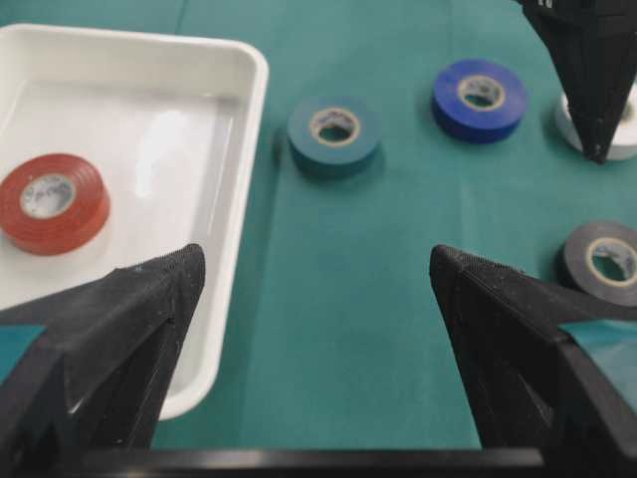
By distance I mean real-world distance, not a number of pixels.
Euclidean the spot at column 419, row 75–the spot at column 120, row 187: 266 millimetres
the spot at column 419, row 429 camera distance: 388 millimetres
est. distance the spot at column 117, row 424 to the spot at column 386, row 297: 321 millimetres
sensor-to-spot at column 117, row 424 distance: 125 millimetres
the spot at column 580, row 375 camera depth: 91 millimetres
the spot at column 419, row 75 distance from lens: 544 millimetres
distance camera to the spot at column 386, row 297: 434 millimetres
